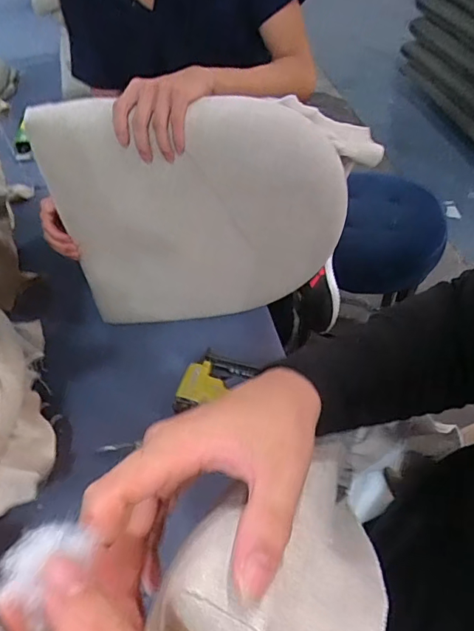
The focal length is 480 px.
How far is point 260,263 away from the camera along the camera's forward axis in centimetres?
83.5

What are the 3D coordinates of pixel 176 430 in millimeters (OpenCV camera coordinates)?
(-31, 60, 247)

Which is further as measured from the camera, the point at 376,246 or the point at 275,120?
the point at 376,246

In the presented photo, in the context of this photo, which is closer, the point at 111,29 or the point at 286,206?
the point at 286,206

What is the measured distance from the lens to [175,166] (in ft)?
2.134

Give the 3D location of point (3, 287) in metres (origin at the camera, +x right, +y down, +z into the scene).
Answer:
(-0.492, -0.058, 1.001)

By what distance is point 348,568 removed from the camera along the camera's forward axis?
0.243 metres

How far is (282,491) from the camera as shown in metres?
0.224

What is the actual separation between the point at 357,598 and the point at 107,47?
3.511 feet

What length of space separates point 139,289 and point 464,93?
2.334 m

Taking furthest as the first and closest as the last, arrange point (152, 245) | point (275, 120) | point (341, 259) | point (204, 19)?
point (341, 259)
point (204, 19)
point (152, 245)
point (275, 120)

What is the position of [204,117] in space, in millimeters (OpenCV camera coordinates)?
(-43, -263, 631)

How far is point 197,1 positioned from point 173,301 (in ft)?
1.716

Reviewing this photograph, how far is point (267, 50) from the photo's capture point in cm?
90.6

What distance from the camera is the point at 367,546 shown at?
0.283 metres

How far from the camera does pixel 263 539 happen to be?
20.7 cm

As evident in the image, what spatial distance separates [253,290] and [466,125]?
198.5 centimetres

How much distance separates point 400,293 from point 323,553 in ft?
3.873

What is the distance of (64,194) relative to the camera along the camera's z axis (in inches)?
27.24

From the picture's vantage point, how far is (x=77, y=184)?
675 mm

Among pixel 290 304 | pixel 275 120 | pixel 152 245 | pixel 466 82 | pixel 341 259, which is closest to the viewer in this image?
pixel 275 120

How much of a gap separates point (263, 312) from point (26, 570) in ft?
2.631

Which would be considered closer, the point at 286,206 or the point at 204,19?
the point at 286,206
